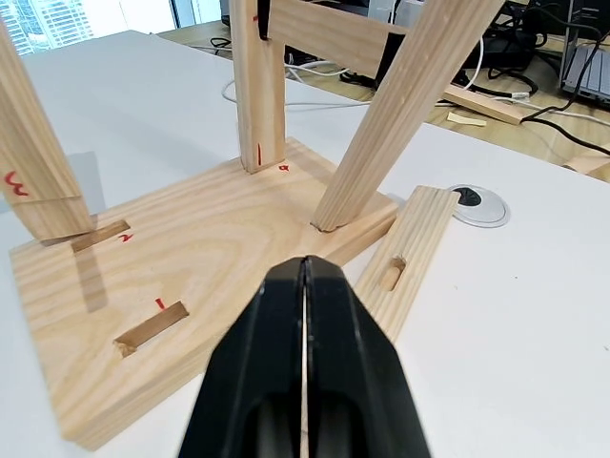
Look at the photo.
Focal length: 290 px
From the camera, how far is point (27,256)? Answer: Point (27,256) sits about 18.5cm away.
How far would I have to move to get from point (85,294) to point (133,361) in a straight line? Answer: Best guess: 5.7cm.
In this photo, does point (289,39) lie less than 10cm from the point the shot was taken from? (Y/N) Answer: N
